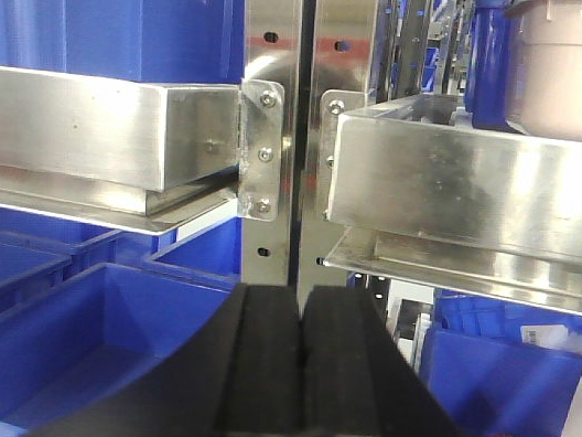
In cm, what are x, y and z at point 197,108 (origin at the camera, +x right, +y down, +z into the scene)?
(-6.7, -7.9, 39.5)

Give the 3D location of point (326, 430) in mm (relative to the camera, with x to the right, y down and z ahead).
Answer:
(5, 27, 72)

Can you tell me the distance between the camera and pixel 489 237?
0.326m

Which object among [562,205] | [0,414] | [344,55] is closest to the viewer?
[562,205]

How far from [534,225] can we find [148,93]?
246 mm

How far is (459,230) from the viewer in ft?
1.083

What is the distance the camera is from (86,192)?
0.395 meters

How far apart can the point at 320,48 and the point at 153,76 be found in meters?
0.135

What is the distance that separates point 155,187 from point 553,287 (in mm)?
258

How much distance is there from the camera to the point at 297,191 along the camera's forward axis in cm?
48.1

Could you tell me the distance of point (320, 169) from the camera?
462 mm

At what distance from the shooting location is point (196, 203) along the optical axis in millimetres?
452

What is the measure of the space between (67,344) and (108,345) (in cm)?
8.9

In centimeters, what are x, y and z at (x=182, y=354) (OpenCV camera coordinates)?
(-1.7, 2.1, 8.6)

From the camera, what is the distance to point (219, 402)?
2.82 inches

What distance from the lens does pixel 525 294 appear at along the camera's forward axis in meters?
0.321

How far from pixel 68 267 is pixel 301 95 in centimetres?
66.8

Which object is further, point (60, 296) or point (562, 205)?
point (60, 296)

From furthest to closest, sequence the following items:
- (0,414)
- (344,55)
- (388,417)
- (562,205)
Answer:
(0,414) → (344,55) → (562,205) → (388,417)

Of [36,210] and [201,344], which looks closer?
[201,344]

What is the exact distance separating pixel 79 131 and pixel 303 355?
0.322m

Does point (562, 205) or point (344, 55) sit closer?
point (562, 205)

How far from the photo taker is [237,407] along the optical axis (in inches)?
2.95
